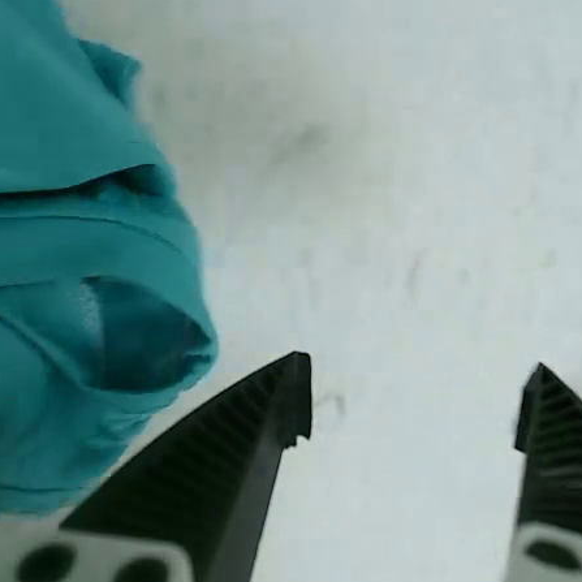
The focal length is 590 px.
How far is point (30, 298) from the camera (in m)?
0.16
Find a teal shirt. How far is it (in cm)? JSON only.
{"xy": [31, 237], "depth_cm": 15.3}
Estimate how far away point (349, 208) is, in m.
0.20
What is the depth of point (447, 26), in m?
0.20
